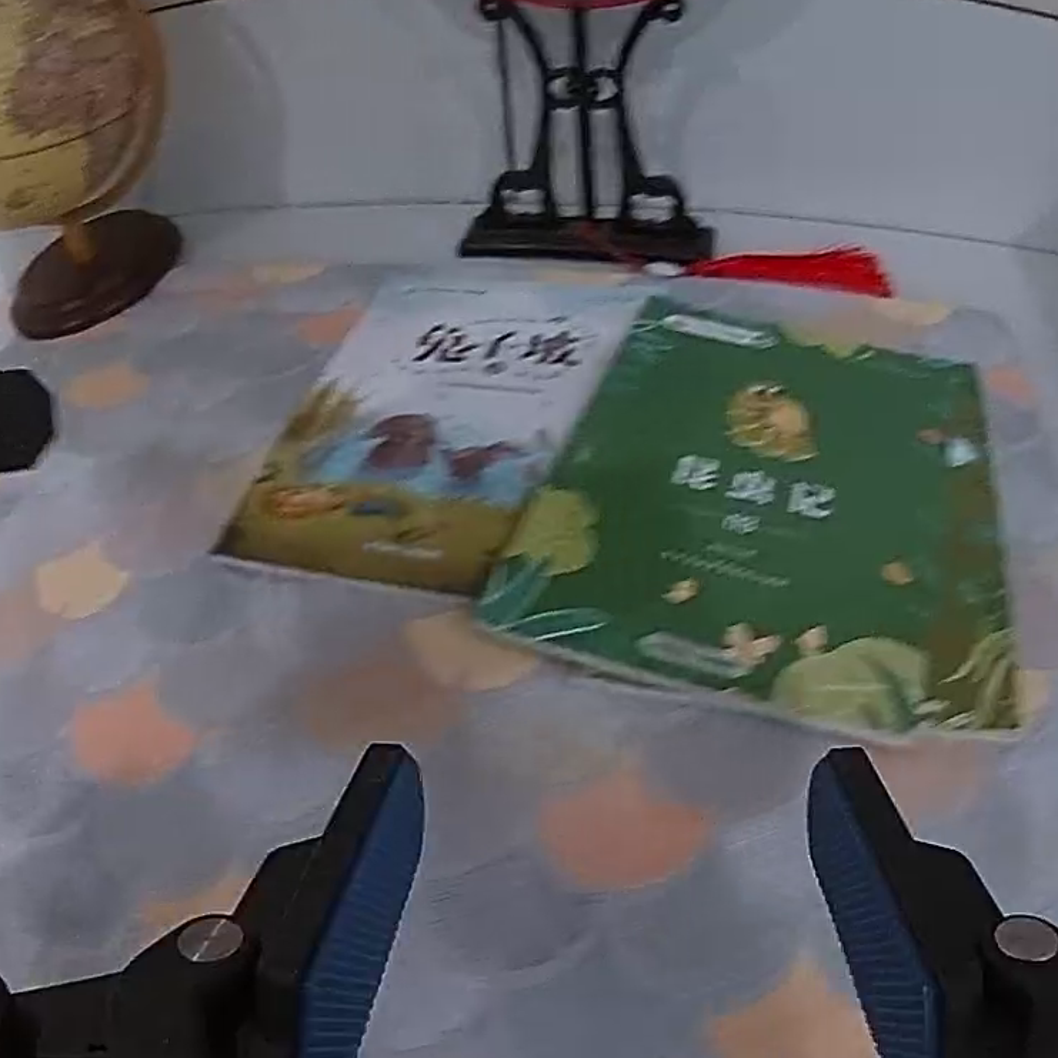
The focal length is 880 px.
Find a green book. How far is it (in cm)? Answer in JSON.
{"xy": [760, 513], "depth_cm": 35.3}
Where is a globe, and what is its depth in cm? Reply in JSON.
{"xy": [23, 87], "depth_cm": 34.4}
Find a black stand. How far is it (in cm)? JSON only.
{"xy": [523, 223], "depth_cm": 51.3}
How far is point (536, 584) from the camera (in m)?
0.333
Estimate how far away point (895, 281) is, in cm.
49.4
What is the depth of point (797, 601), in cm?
32.4
